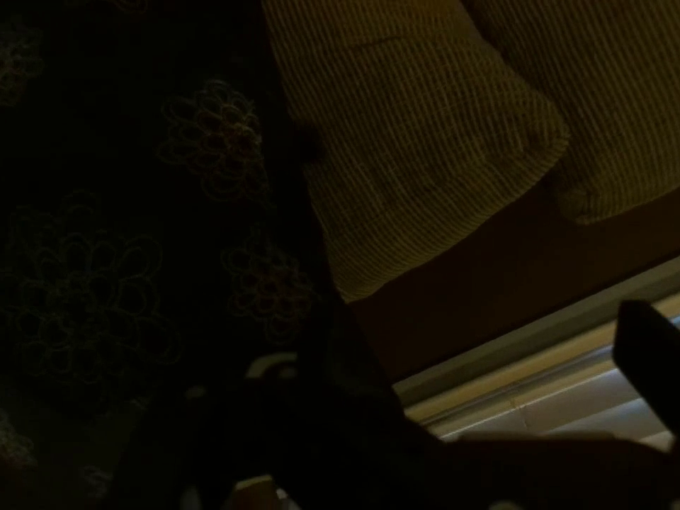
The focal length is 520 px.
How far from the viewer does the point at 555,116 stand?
36.8cm

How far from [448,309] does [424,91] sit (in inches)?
13.28

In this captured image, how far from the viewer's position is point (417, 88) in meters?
0.387

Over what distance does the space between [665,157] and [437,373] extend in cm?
39.9

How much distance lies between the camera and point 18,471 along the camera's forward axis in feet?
0.955

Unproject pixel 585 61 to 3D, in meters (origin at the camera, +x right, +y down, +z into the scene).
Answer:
(0.195, -0.154, 0.400)

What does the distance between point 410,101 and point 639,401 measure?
516mm

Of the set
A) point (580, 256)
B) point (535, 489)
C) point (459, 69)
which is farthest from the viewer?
point (580, 256)

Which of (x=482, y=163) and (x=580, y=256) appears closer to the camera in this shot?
(x=482, y=163)

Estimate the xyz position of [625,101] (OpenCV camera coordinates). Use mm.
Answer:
(227, -122, 397)

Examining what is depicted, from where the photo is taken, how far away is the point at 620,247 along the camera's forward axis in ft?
1.899

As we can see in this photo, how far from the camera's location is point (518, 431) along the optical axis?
688mm

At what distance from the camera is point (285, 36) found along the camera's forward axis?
41.4cm

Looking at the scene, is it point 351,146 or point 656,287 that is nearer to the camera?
point 351,146

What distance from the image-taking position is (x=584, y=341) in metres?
0.640

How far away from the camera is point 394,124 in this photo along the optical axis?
0.395 metres

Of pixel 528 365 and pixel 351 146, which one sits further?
pixel 528 365

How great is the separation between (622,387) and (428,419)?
0.259m

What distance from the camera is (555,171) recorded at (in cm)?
42.7

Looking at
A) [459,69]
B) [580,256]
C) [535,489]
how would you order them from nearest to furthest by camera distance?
[535,489]
[459,69]
[580,256]

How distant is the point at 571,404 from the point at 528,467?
661 mm

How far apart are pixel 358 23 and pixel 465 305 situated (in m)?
0.377

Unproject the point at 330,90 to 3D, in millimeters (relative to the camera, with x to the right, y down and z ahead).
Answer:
(-7, -127, 404)
